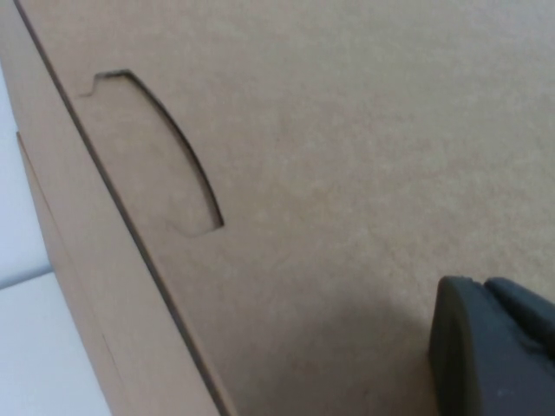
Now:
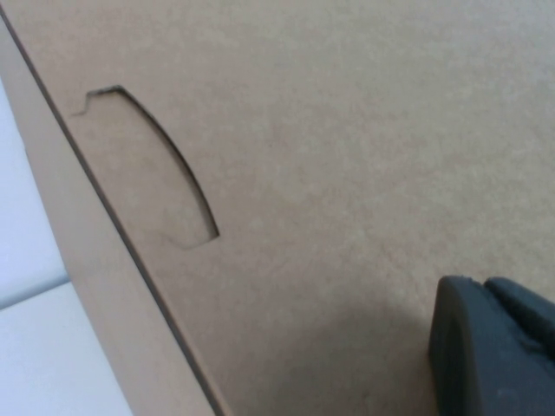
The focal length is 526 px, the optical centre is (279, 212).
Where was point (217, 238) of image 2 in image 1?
[221, 228]
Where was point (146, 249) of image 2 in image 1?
[148, 235]
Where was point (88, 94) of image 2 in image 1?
[96, 75]
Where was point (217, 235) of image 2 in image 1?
[221, 224]
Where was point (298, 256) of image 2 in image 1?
[301, 251]
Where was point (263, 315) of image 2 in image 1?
[263, 307]
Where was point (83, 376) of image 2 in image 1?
[62, 367]
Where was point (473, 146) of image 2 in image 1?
[477, 154]
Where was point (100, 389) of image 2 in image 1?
[78, 381]
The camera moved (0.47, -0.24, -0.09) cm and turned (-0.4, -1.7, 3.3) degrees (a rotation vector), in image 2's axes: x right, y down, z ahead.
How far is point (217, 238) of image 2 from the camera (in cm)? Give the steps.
Match in image 1: (221, 228)
Lens distortion: small
Without the rotation = (221, 228) rotated by (0.4, 1.7, -3.3) degrees = (238, 227)
Shift in x = 238 - 217 = 21 px
Pixels from centre = 238 - 279 = -41 px
Depth = (focal length · move right - pixels from centre · move ahead) / shift = (526 · 0.47 - (-41) · (-0.09)) / 21 = (247.22 - 3.69) / 21 = 243.53 / 21 = 11.6 cm
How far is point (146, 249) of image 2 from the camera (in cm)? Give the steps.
Match in image 1: (148, 235)
Lens distortion: small
Without the rotation = (148, 235) rotated by (0.4, 1.7, -3.3) degrees = (166, 238)
Shift in x = 166 - 146 = 20 px
Pixels from centre = 166 - 279 = -113 px
Depth = (focal length · move right - pixels from centre · move ahead) / shift = (526 · 0.47 - (-113) · (-0.09)) / 20 = (247.22 - 10.17) / 20 = 237.05 / 20 = 11.9 cm
